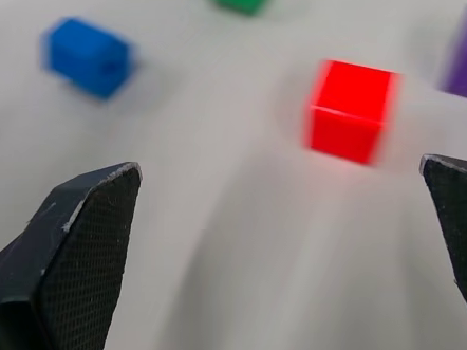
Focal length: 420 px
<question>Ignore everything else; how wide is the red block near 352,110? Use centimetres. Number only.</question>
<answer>2.8</answer>
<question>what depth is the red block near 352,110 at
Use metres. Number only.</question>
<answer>0.155</answer>
